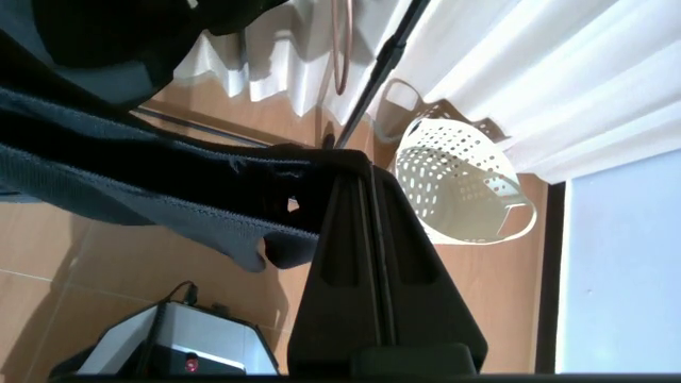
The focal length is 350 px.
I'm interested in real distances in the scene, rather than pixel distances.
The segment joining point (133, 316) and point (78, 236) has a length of 42.6 cm.
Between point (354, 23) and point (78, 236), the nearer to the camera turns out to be point (354, 23).
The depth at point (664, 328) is 95.4 cm.
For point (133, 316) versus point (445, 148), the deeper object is point (445, 148).
